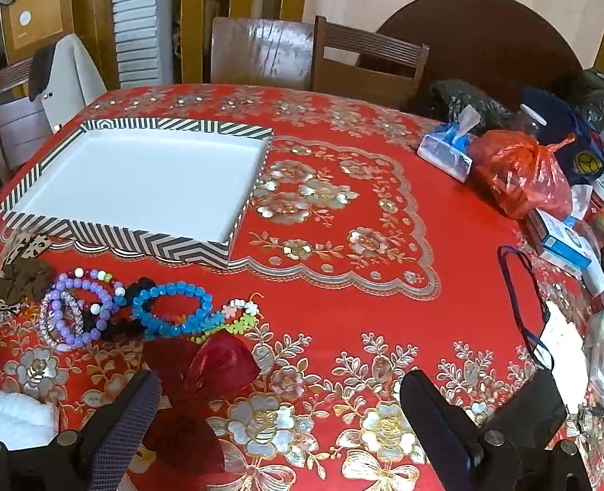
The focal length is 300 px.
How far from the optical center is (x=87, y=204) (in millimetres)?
305

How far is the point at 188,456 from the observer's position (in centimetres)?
16.5

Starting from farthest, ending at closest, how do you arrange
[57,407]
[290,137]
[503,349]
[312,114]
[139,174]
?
1. [312,114]
2. [290,137]
3. [139,174]
4. [503,349]
5. [57,407]

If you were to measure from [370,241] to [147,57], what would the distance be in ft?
3.700

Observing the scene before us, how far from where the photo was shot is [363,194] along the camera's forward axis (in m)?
0.396

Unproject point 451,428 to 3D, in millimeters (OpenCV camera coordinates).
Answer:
(45, 50, 68)

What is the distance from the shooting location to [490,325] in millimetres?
292

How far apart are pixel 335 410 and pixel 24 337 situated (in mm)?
293

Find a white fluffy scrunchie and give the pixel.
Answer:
[16,420]

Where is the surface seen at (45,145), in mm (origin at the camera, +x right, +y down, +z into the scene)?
(-474, -216, 401)

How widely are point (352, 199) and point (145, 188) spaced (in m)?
0.259

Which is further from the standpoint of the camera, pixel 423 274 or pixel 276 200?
pixel 276 200

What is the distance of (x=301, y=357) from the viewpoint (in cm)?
23.4

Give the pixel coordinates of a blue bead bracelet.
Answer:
(172, 309)

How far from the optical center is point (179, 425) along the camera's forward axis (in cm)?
17.9

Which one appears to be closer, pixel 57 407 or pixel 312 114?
pixel 57 407

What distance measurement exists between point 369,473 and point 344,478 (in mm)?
20

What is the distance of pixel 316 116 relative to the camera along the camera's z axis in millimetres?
546

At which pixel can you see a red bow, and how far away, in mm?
[204, 373], 192 mm

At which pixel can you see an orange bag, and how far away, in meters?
[519,178], 0.404 meters

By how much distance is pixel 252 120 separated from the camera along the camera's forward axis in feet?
1.626
